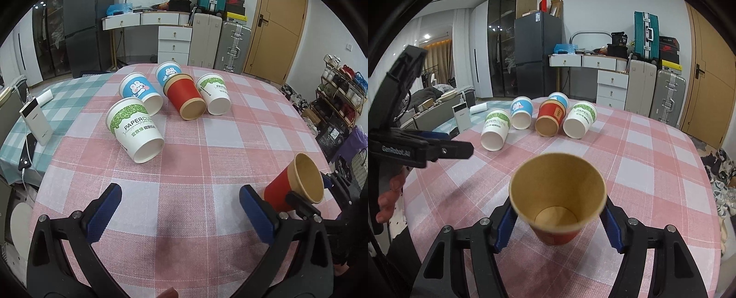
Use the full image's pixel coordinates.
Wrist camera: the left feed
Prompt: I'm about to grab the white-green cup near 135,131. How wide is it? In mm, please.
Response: about 67 mm

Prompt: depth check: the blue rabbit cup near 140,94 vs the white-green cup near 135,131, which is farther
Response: the blue rabbit cup

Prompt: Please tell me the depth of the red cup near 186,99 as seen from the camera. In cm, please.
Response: about 29 cm

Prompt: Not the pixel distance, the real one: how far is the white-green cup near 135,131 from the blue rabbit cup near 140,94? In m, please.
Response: about 0.12 m

